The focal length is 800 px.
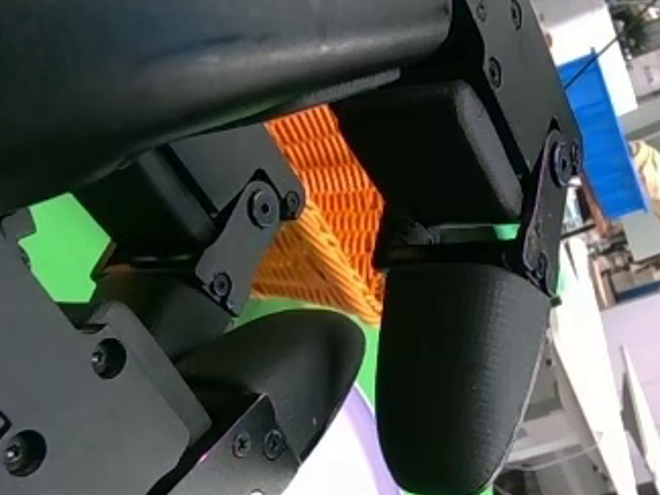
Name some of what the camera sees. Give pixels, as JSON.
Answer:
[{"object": "basket", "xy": [316, 204]}]

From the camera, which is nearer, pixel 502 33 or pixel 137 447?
pixel 137 447

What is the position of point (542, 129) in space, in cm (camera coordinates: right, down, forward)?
(3.6, -2.0, 13.1)

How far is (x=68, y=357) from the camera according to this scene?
88mm

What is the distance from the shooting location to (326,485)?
518mm

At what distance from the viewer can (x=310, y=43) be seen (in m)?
0.07

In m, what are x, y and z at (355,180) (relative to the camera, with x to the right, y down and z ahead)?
(0.020, -0.049, 0.590)

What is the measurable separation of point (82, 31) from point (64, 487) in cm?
5.0

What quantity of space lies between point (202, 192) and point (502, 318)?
5.2cm

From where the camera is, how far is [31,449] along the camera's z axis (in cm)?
8.6

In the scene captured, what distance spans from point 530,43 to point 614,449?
1.53 m

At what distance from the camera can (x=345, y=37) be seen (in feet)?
0.26

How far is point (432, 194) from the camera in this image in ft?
0.42

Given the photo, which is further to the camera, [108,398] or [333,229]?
[333,229]

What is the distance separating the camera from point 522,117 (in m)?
0.12

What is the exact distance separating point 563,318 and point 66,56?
1460mm

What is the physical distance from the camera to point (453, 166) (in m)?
0.12

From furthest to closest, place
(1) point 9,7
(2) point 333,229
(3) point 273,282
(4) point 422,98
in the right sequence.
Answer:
(2) point 333,229
(3) point 273,282
(4) point 422,98
(1) point 9,7
